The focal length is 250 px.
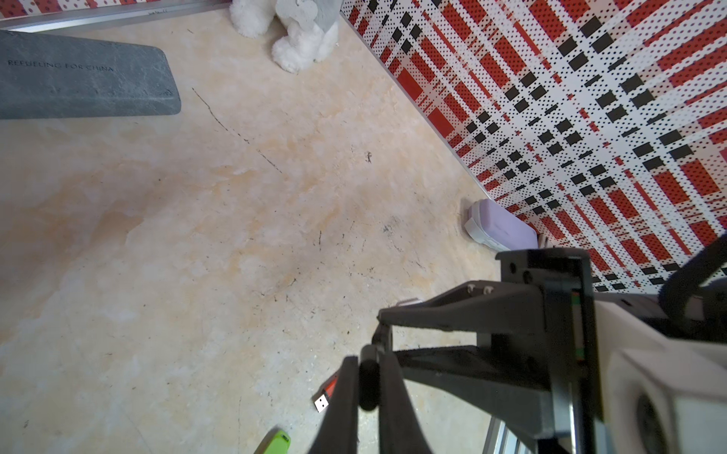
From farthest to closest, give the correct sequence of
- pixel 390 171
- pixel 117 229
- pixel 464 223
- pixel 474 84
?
pixel 474 84 > pixel 464 223 > pixel 390 171 > pixel 117 229

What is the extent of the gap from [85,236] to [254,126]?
208mm

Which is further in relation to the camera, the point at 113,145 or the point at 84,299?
the point at 113,145

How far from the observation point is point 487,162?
62.5 cm

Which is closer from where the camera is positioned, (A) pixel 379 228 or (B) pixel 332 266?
(B) pixel 332 266

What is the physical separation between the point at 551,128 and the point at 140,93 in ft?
2.154

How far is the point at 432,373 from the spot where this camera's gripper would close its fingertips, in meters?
0.055

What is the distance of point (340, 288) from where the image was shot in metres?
0.337

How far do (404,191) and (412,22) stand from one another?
0.359m

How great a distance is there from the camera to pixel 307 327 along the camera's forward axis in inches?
11.87

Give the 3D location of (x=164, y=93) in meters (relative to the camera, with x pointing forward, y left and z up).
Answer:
(0.276, 0.220, 0.133)

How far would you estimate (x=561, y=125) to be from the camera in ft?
1.642

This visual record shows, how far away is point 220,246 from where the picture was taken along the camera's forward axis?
28.5 centimetres

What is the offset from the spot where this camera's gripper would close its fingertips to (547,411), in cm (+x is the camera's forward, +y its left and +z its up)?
(2.1, -8.2, -3.0)

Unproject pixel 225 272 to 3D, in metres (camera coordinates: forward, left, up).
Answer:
(0.278, 0.155, -0.049)

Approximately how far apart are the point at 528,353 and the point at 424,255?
0.295 m

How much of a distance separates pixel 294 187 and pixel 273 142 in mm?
69

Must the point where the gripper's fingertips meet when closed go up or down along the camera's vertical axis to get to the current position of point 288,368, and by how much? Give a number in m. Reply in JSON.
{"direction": "down", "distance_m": 0.097}

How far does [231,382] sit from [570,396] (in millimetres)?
274

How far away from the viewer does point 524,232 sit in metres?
0.523

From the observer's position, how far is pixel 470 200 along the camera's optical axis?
0.542 metres

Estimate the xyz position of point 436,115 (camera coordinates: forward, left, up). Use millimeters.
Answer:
(626, -168, 251)

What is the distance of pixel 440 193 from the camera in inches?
19.74

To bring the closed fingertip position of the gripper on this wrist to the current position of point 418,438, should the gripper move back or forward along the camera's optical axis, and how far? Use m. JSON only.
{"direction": "back", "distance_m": 0.036}

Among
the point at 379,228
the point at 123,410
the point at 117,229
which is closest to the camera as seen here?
the point at 123,410

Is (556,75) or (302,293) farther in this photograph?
(556,75)

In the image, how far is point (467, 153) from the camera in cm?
63.7
